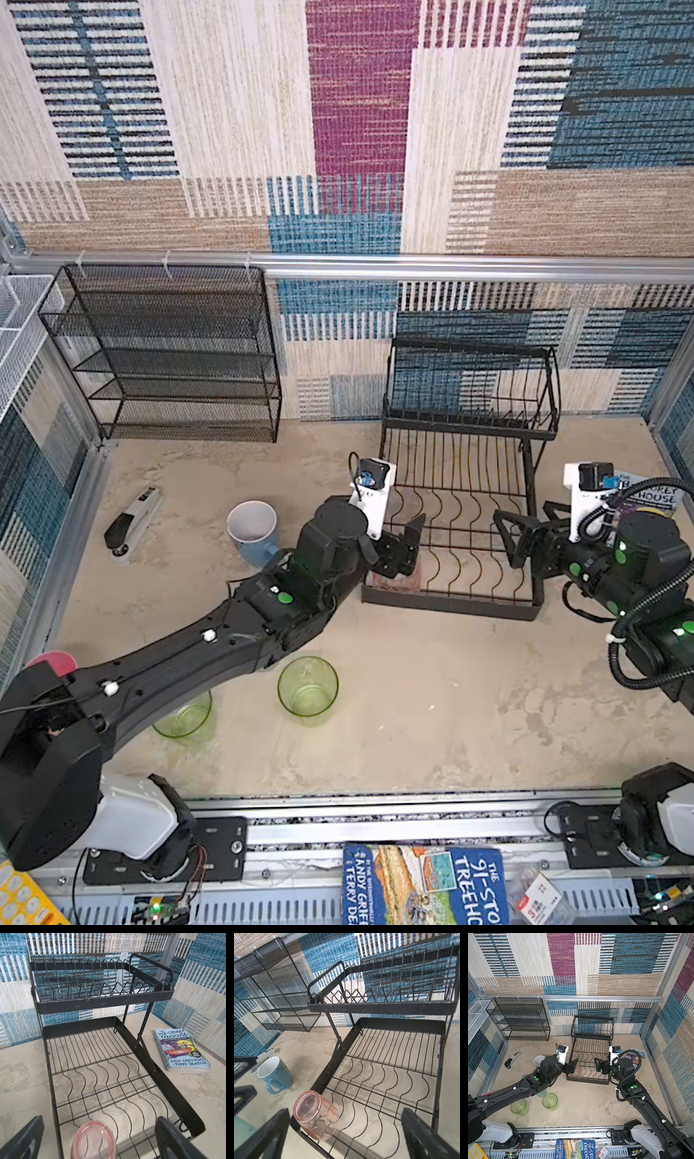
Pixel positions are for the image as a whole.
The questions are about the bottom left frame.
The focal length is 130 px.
[request] What translation, sideways and vertical only, points the jaws at the translucent peach-pink cup seen at (92,1146) in centimetres? Format: JSON Use signs: + is right and up.
[reply] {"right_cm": -1.0, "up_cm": -11.4}
[request] After a 2.4 cm push forward along its pointing axis, is the end effector still shy of the translucent peach-pink cup seen at (92,1146)? Format: JSON
[reply] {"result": true}
